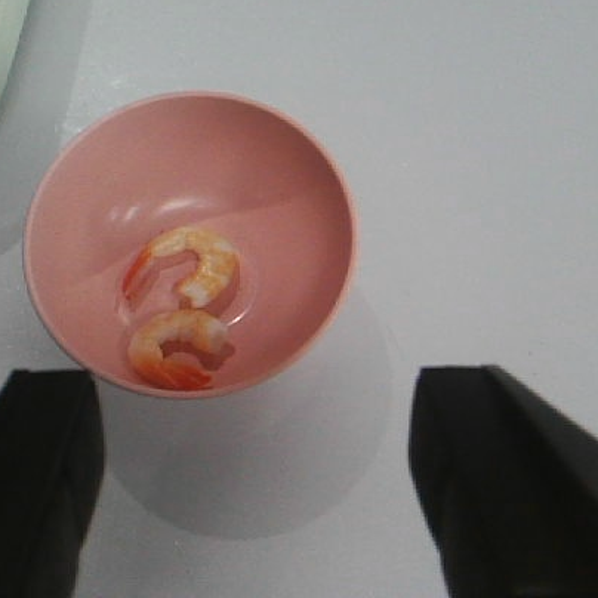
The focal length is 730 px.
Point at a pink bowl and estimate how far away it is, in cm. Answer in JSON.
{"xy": [209, 160], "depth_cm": 34.3}
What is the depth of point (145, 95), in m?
0.398
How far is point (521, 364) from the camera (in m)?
0.331
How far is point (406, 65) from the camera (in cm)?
40.4
